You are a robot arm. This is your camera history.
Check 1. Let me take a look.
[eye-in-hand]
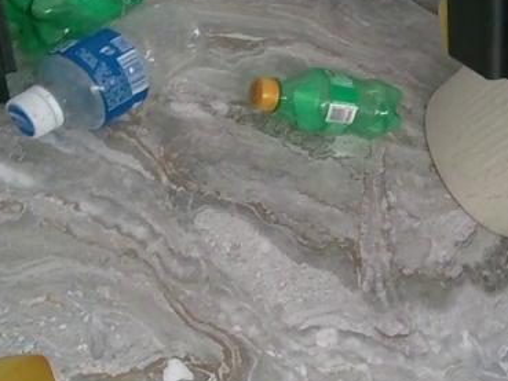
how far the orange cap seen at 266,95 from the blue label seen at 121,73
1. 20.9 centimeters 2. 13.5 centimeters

2. 13.5 centimeters

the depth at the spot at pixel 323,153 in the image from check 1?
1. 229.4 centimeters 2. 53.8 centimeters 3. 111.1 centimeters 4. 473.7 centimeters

2. 53.8 centimeters

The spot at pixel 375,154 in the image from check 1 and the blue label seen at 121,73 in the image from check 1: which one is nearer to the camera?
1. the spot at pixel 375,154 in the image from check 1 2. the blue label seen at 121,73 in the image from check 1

2. the blue label seen at 121,73 in the image from check 1

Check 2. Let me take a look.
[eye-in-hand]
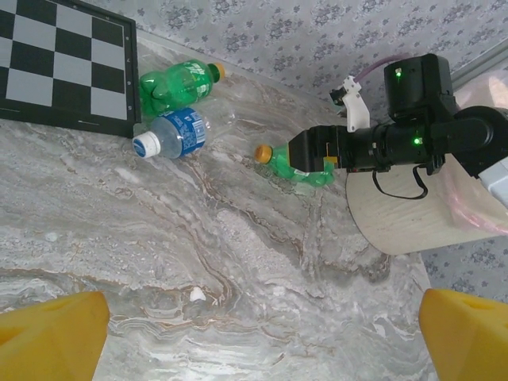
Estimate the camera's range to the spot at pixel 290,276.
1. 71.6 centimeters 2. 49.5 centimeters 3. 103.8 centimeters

2. 49.5 centimeters

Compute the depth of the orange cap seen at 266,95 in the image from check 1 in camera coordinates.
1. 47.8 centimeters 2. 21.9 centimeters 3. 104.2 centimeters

1. 47.8 centimeters

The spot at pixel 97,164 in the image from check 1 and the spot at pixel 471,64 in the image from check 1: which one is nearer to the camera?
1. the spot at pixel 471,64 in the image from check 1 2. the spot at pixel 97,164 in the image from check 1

1. the spot at pixel 471,64 in the image from check 1

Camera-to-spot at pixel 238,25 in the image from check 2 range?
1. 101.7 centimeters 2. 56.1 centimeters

2. 56.1 centimeters

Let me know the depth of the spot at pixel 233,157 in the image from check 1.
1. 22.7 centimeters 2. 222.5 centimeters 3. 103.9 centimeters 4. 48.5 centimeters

4. 48.5 centimeters

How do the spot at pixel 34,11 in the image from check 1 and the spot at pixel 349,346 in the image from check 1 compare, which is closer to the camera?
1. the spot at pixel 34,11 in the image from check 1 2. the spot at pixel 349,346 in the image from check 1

1. the spot at pixel 34,11 in the image from check 1

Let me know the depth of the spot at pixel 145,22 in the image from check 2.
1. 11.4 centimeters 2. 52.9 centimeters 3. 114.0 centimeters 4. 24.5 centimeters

2. 52.9 centimeters

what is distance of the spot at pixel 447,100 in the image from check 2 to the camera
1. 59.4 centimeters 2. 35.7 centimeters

2. 35.7 centimeters

